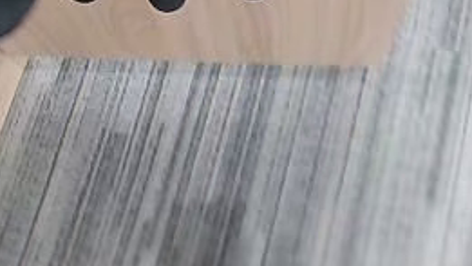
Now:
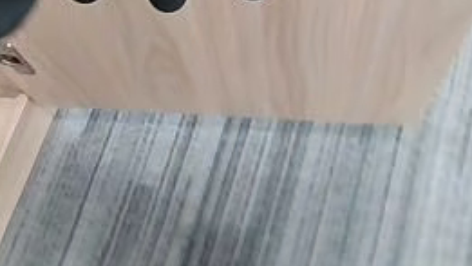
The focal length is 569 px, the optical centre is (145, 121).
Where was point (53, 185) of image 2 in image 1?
[28, 136]
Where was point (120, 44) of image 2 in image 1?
out of view
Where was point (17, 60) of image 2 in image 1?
out of view
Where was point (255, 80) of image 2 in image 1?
[223, 24]
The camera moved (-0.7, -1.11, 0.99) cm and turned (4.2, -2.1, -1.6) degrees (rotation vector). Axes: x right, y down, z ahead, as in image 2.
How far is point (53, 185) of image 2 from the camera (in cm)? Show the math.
In image 1: (28, 136)
Lens distortion: small
With the camera's turn undone = (28, 136) rotated by (-4.2, 2.1, 1.6) degrees = (48, 175)
Parallax in y = 175 − 185 = -10 px
Pixels from centre = 175 − 121 = 54 px
Depth = (focal length × move down − pixels from centre × move ahead) ÷ parallax = (569 × (-1.11) − 54 × 0.99) ÷ (-10) = (-631.59 − 53.46) ÷ (-10) = -685.05 ÷ (-10) = 68.5 cm
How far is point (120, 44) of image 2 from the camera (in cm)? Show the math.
In image 1: out of view, so can't triangulate
Depth ≈ 50.2 cm
